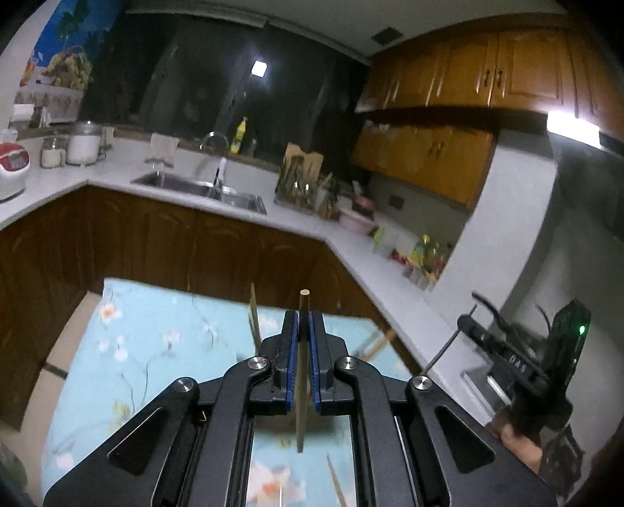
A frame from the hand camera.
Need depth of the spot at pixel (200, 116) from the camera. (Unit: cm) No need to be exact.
149
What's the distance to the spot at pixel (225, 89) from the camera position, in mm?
1452
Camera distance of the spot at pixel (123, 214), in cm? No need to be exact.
103
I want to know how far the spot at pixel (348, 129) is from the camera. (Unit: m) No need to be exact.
1.80
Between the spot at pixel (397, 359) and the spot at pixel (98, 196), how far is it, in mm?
1550
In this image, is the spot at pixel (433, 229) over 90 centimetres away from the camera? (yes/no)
Yes
